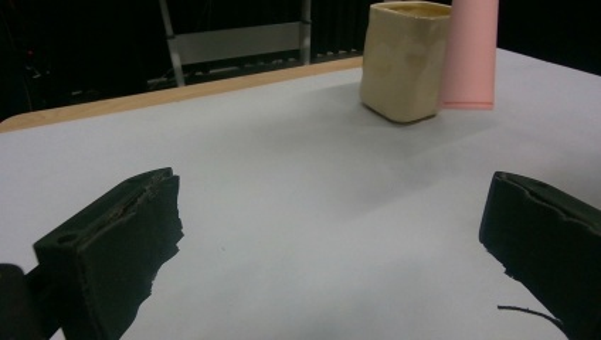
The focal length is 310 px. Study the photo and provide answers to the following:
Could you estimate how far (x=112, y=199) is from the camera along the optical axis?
0.069 m

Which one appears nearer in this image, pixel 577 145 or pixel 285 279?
pixel 285 279

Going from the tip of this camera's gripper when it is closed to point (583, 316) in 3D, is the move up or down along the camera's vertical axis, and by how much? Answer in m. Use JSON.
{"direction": "down", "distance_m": 0.023}

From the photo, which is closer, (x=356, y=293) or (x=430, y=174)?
(x=356, y=293)

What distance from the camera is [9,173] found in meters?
0.263

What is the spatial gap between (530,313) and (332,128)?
0.229m

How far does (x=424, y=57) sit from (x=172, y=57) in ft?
5.010

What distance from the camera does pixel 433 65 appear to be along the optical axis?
0.999ft

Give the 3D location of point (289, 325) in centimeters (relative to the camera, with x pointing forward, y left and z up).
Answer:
(16.5, 0.6, -8.3)

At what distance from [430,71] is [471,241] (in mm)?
176

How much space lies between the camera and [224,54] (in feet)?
5.519

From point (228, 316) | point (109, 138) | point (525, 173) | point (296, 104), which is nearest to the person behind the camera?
point (228, 316)

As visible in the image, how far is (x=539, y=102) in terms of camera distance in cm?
39.9

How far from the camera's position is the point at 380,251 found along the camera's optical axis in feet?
0.672

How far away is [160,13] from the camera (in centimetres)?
145.6

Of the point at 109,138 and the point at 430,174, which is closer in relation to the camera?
the point at 430,174

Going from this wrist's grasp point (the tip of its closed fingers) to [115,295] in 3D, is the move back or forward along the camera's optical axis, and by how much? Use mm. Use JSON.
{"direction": "back", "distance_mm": 52}

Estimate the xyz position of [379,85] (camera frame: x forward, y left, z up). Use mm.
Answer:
(336, -86, 93)

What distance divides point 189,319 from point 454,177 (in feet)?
0.768

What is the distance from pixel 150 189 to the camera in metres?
0.075

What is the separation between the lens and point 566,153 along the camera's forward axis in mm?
304

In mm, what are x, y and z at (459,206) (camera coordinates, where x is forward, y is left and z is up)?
(241, -125, -28)

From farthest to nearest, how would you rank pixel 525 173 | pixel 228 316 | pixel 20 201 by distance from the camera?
pixel 525 173, pixel 20 201, pixel 228 316

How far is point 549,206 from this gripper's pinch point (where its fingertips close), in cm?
6.4

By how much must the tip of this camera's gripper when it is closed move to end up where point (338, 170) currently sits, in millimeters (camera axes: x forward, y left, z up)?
(162, -24, 7)

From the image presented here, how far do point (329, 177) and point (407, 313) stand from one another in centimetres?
12.6

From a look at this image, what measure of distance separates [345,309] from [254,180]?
130 mm
